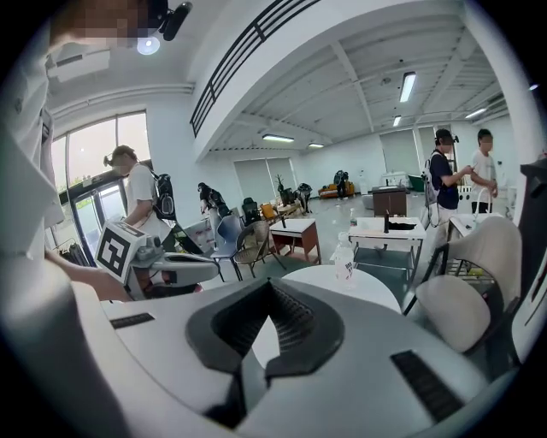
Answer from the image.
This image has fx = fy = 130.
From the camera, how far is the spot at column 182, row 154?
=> 3.07 metres
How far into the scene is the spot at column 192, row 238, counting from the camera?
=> 2.97 metres
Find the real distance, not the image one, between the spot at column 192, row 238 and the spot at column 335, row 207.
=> 4.73 metres
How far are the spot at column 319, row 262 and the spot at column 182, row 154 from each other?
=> 4.30 metres
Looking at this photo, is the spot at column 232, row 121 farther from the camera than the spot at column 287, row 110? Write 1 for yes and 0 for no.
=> 0
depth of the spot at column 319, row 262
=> 1.94 metres
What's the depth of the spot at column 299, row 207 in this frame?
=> 5.03 metres
